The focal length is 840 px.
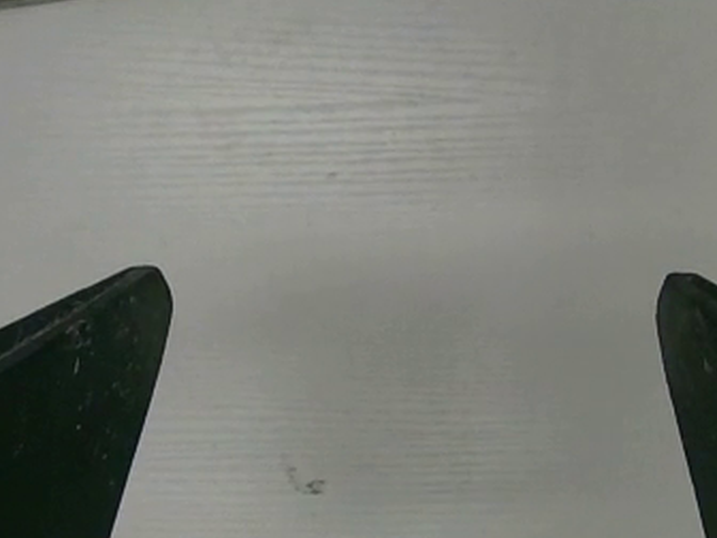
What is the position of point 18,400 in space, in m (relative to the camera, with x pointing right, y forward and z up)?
(-0.040, 0.105, -0.015)

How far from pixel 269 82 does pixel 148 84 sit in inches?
1.94

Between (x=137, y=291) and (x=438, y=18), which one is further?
(x=438, y=18)

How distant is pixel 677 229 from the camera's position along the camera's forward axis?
0.347 metres

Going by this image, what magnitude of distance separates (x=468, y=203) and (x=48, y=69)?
18.0cm

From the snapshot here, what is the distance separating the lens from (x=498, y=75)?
343 mm

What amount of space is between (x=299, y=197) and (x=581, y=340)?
0.437 ft

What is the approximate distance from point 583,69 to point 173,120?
0.172m

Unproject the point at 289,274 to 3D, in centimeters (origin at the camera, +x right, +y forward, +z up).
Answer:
(-2.8, 35.1, -0.2)

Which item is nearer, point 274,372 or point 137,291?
point 137,291

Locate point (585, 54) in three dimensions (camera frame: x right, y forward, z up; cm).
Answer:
(9.7, 34.1, 9.1)

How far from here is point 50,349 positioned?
0.112m

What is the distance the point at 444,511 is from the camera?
35.9 centimetres

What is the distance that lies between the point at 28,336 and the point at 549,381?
27.3 centimetres

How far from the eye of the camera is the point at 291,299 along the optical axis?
0.352 m

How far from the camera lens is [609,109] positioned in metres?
0.343

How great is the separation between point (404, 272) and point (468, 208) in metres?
0.038

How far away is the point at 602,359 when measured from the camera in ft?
1.155

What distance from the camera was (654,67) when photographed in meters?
0.341

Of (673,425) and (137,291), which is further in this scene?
(673,425)

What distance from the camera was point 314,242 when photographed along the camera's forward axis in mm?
350
